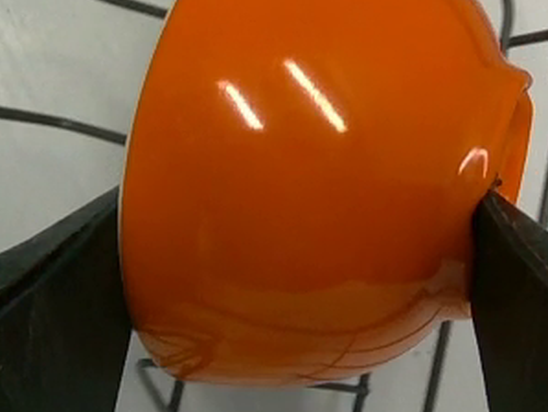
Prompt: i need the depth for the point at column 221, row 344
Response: 131 mm.

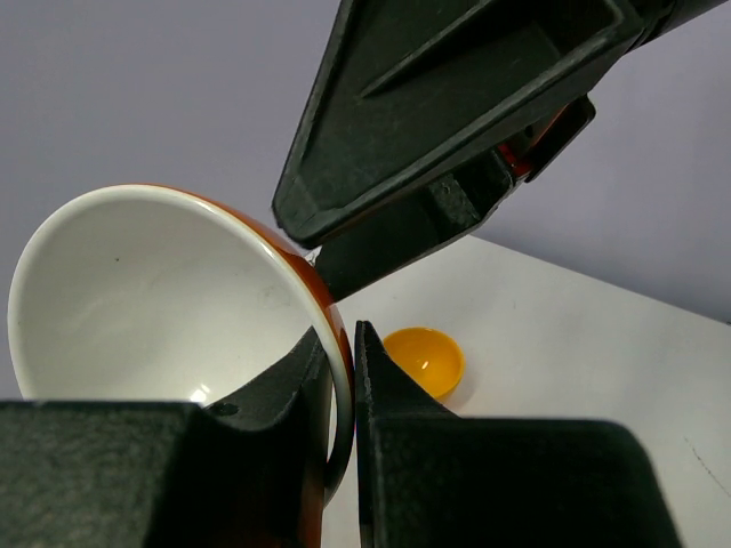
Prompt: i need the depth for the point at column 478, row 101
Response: 95 mm.

